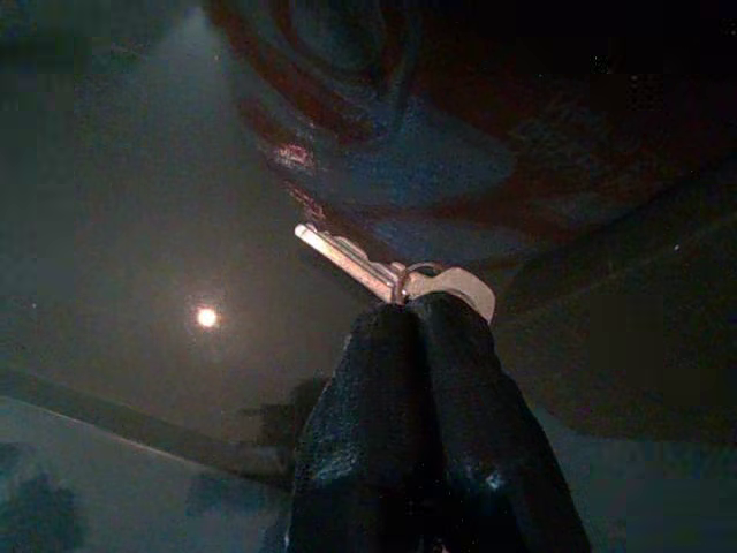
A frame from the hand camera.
How far is point column 464, row 487 from where the picture was taken? Tell me briefly. Approximately 5.7 cm.
Depth to point column 479, row 358, please. Tell me briefly. 7.1 cm or so.
Please compute the straight-line distance between point column 479, row 358 and point column 464, row 487. Tell me briefly. approx 2.0 cm
the depth at point column 420, row 452? Answer in a sentence. Point column 420, row 452 sits about 5.9 cm away.
